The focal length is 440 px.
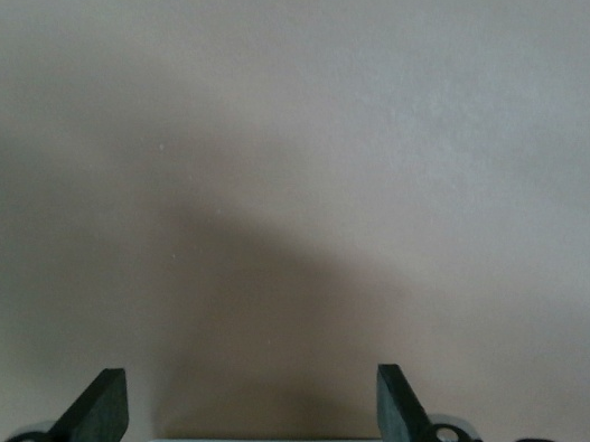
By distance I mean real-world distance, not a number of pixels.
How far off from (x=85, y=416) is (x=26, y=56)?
0.28 m

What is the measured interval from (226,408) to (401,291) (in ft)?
0.60

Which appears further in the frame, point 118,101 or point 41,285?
point 41,285

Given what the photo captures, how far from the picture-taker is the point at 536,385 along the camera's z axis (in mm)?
361

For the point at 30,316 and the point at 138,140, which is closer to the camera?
the point at 138,140

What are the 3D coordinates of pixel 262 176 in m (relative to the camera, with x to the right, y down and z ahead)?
(-0.024, -0.033, 0.321)

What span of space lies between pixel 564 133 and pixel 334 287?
0.653 ft

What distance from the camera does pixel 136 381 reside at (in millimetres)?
371

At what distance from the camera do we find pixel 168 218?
0.33m

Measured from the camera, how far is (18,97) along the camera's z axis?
309mm

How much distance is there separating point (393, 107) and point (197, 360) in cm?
25.5

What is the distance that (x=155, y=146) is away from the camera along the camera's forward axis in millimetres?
317

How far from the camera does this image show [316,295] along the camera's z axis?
345 mm

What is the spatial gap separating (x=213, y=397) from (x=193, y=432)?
0.137ft

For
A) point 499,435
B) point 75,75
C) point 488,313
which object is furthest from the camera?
point 499,435

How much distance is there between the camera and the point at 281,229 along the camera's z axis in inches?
13.06

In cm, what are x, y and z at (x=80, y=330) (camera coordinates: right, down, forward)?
(-18.1, 9.2, 35.9)

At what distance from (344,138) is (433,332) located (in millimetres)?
172

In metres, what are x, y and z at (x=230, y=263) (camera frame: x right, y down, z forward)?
(-0.051, 0.033, 0.340)

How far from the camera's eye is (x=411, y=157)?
31.5cm

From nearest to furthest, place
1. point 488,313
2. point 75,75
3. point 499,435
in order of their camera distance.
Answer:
point 75,75
point 488,313
point 499,435

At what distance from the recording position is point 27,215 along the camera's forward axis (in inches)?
13.10
